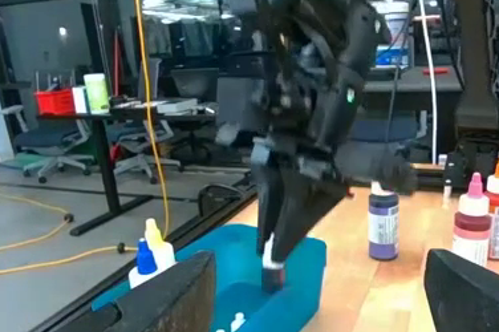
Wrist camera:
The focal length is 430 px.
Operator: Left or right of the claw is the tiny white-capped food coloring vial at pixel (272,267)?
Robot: left
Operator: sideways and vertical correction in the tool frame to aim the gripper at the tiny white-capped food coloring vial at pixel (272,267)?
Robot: left: 0.9 inches and down: 4.6 inches
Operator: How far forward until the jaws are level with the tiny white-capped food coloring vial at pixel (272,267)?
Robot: 8.2 inches
